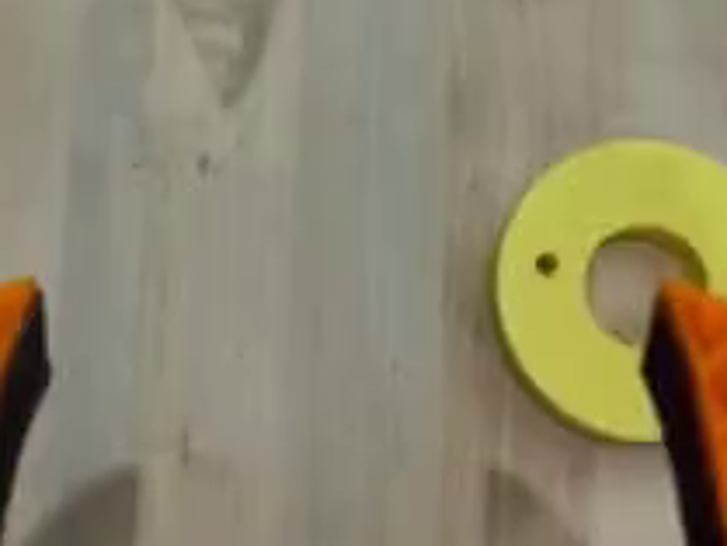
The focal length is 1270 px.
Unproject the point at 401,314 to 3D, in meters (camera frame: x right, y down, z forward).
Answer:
(0.011, 0.013, 0.383)

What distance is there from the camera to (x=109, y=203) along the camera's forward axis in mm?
378

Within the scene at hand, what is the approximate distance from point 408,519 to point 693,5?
7.41 inches

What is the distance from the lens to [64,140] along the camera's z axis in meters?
0.380

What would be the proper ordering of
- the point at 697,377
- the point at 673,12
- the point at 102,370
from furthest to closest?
the point at 673,12, the point at 102,370, the point at 697,377

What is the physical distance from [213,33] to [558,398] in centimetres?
15.2

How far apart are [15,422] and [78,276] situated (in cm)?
18.8

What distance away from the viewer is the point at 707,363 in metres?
0.191

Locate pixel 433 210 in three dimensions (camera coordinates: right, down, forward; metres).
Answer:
(0.021, -0.019, 0.391)

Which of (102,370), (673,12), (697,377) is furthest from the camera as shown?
(673,12)

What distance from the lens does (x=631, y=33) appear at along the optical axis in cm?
41.0

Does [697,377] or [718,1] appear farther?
[718,1]

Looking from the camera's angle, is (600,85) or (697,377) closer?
(697,377)

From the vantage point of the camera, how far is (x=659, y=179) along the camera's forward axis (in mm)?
384

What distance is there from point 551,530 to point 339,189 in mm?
120

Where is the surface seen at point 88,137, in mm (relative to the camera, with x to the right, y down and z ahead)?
(-83, -41, 381)

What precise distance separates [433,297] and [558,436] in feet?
0.182

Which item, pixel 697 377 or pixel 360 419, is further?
pixel 360 419

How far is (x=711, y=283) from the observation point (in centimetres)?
38.0

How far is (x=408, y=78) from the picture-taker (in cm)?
39.8

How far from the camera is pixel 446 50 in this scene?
0.402 m

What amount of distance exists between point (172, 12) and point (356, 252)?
94 mm

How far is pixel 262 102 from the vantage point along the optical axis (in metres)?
0.391
